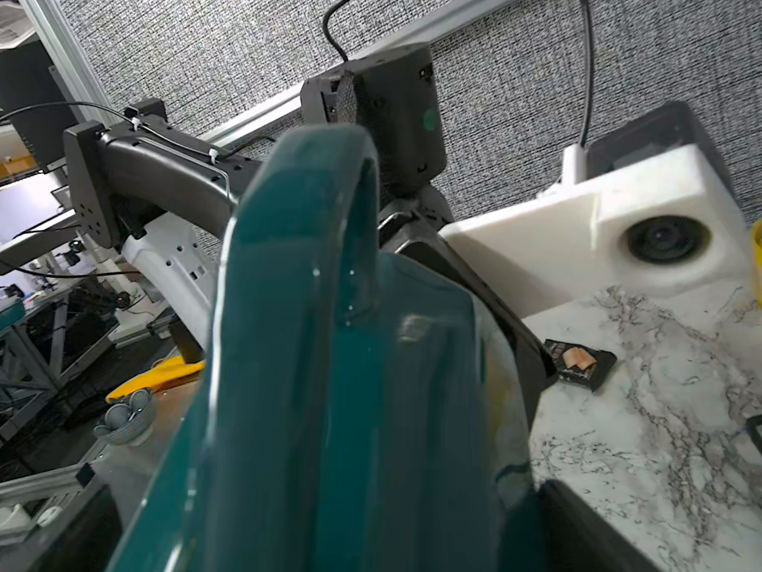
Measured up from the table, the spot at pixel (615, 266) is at 0.299 metres.
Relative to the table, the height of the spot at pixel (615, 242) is 0.306 metres.
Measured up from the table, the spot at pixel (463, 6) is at 0.409 metres.
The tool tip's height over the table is 0.301 metres.
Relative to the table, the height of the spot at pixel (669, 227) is 0.308 metres.
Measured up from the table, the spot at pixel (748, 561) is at 0.000 metres.
